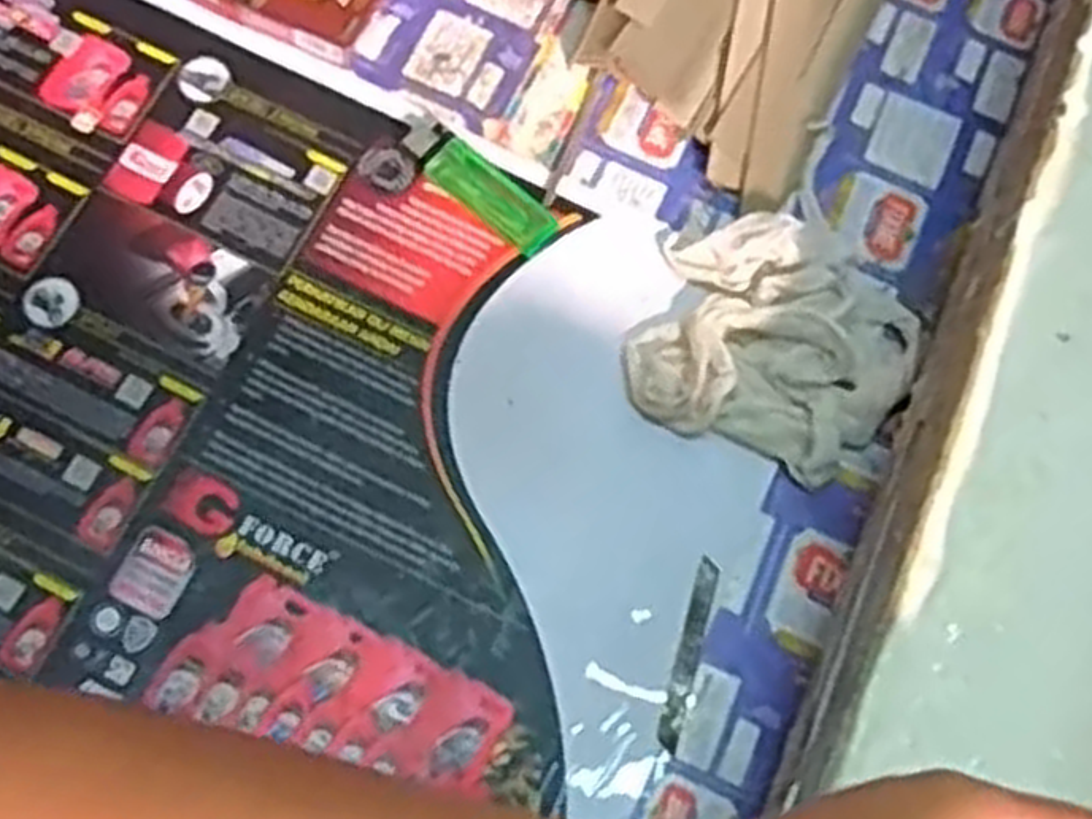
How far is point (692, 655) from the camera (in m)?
0.501
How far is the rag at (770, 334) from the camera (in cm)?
54.4
